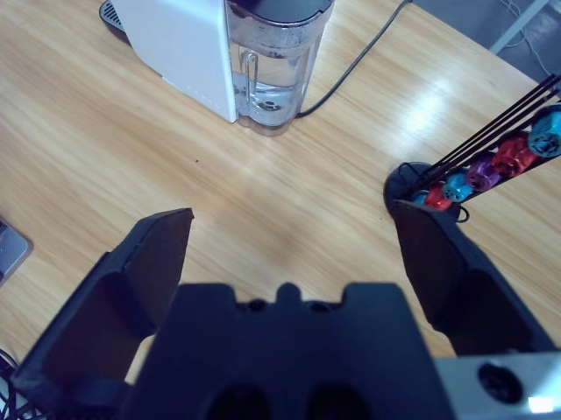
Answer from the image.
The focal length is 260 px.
please estimate depth for the spot at pixel [214, 126] -> 366 mm
I'd like to know the distance between the spot at pixel [511, 16] and the spot at pixel [311, 276]. -> 2599 mm
Could you work out the distance between the spot at pixel [521, 248] and the spot at pixel [460, 199]? -> 201 mm
